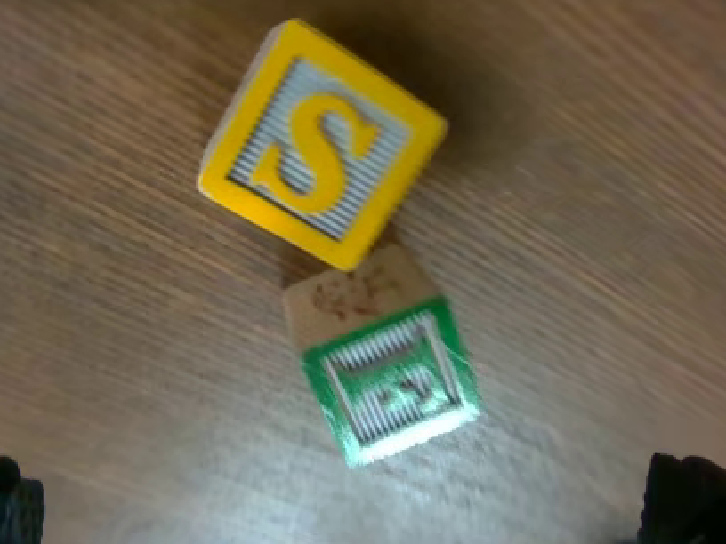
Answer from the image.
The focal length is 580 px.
The image puts the surface at (552,493) at a depth of 180 mm.
In the comparison between the surface at (225,331) and the surface at (91,114), the closer to the camera is the surface at (91,114).
The surface at (497,22) is at a depth of 125 mm.
The real-world distance between the surface at (262,166) and the surface at (123,459) is approximately 95 mm.
Measured point to point, the surface at (497,22) and the surface at (552,493) are 136 mm apart.
Seen from the camera, the surface at (123,459) lies at a depth of 144 mm.
From the camera's viewpoint, the farther of the surface at (262,166) and the surface at (31,456) is the surface at (31,456).
The surface at (91,114) lies at a distance from the surface at (225,331) of about 57 mm.
